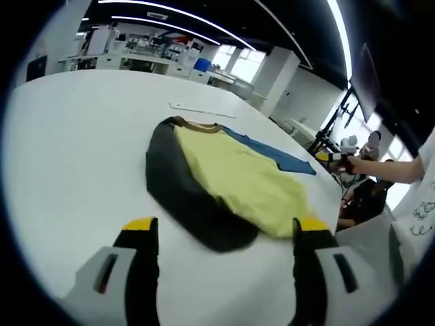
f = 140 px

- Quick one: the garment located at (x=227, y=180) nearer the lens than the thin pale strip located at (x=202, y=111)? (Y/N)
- Y
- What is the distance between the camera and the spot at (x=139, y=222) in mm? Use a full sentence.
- Measured from the camera, the spot at (x=139, y=222) is 93 mm away.
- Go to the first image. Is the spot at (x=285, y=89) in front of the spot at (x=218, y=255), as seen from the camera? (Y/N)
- N
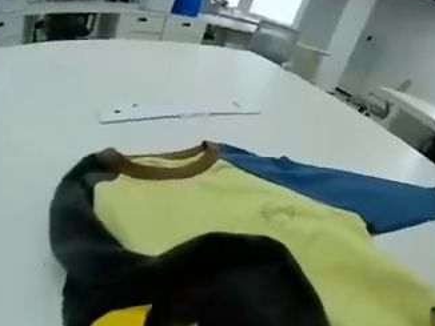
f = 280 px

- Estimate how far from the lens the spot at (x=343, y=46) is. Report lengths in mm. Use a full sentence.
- Looking through the camera, the spot at (x=343, y=46) is about 4021 mm away.
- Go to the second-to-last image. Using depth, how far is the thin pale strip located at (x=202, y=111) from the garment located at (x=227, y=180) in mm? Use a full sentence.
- The garment located at (x=227, y=180) lies at a distance from the thin pale strip located at (x=202, y=111) of about 359 mm.
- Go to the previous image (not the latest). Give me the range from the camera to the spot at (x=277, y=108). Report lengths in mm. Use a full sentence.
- The distance from the camera to the spot at (x=277, y=108) is 4875 mm.
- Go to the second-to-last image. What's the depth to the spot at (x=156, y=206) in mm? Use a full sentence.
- The spot at (x=156, y=206) has a depth from the camera of 167 mm.
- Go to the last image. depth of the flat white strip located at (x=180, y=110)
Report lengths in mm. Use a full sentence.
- The distance between the lens and the flat white strip located at (x=180, y=110) is 455 mm.
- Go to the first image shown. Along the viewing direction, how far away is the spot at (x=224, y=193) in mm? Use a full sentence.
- The depth of the spot at (x=224, y=193) is 184 mm.
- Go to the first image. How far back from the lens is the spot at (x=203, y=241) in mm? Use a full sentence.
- The spot at (x=203, y=241) has a depth from the camera of 158 mm.
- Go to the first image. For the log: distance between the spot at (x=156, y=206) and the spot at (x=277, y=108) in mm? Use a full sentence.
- Measured in 3D, the distance from the spot at (x=156, y=206) to the spot at (x=277, y=108) is 5527 mm.
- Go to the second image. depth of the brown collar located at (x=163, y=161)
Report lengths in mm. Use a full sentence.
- The brown collar located at (x=163, y=161) sits 309 mm from the camera.
